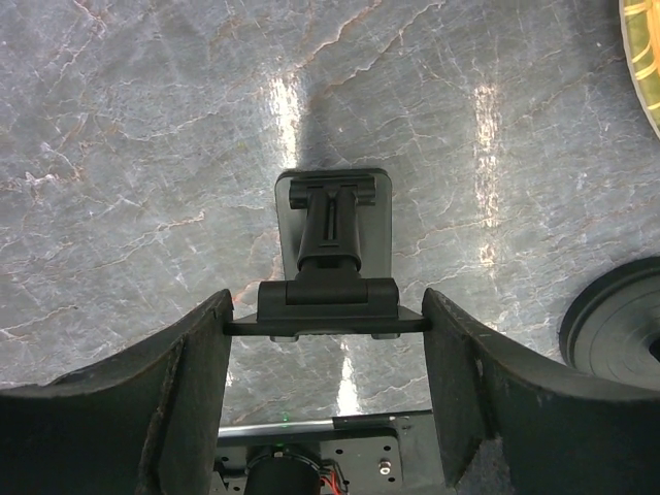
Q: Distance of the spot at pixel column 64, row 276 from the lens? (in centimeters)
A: roughly 28.6 centimeters
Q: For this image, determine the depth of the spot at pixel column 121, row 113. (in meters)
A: roughly 0.235 meters
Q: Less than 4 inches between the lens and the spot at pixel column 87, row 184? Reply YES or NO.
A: NO
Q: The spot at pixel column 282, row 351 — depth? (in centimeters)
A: roughly 30.6 centimeters
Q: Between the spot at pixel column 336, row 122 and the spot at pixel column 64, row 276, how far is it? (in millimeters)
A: roughly 222 millimeters
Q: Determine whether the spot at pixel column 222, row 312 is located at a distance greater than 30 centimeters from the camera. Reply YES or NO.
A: NO
